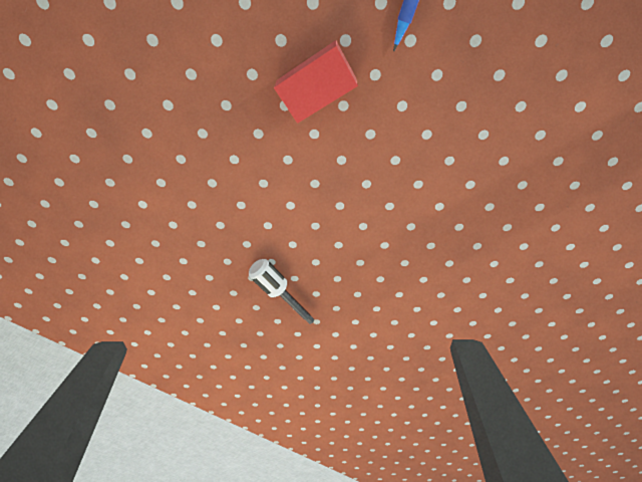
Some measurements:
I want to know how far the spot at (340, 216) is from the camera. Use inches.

15.5 in

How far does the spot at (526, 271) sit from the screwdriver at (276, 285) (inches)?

11.1 in

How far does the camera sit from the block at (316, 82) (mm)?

294 mm

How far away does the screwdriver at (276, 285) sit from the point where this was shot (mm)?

419 mm

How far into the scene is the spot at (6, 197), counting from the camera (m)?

0.386 m

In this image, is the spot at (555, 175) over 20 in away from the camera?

Nope

